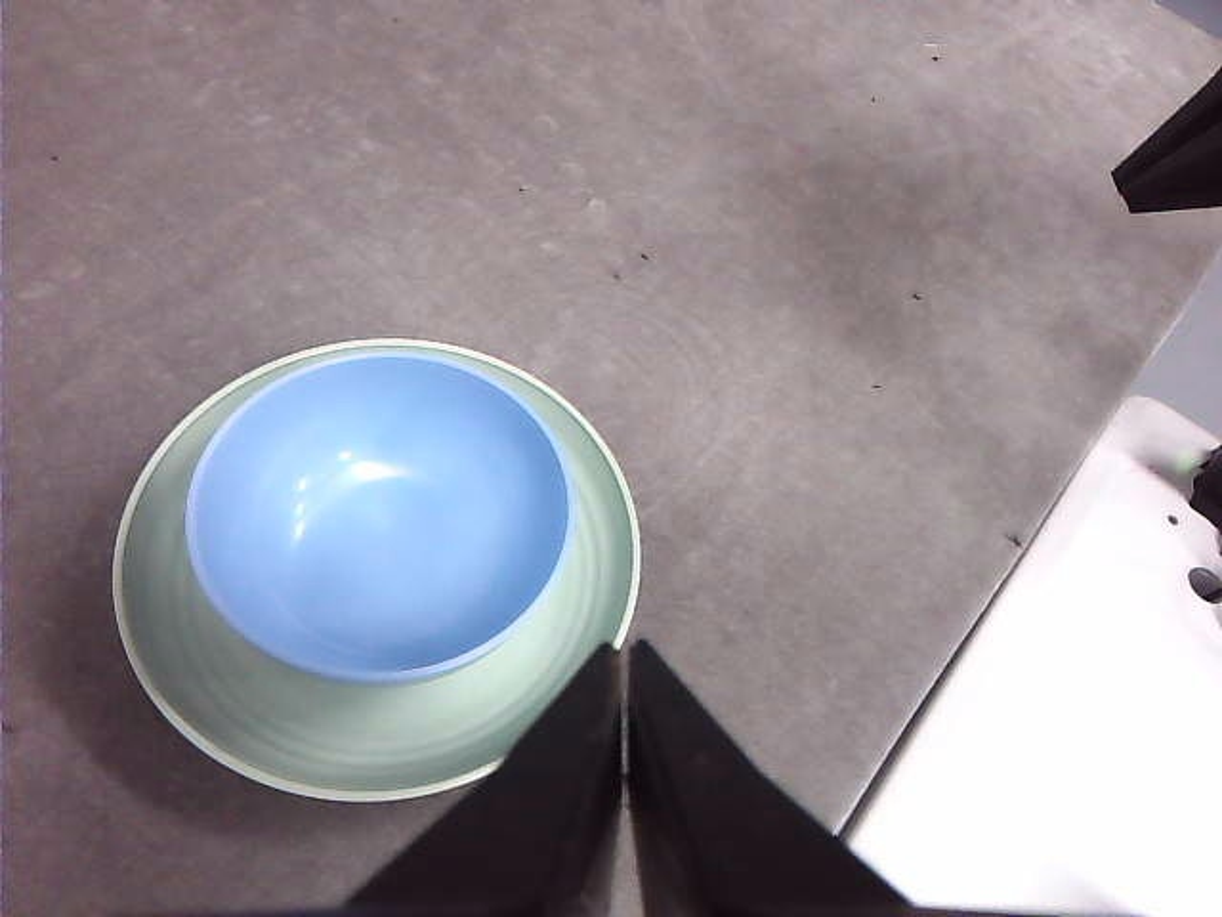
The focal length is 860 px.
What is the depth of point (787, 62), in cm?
62.4
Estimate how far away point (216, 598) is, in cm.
29.6
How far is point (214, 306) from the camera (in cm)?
41.9
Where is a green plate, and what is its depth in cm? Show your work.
Position in the image: (302, 734)
Opposite edges: (191, 739), (547, 388)
Apparent span = sqrt((547 - 191)^2 + (739 - 388)^2) = 500 px
Real span ≈ 20.0 cm
Distance from the camera = focal length * real span / apparent span = 860 * 20.0 / 500 = 34.4 cm
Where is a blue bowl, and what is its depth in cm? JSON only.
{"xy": [379, 514], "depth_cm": 37.1}
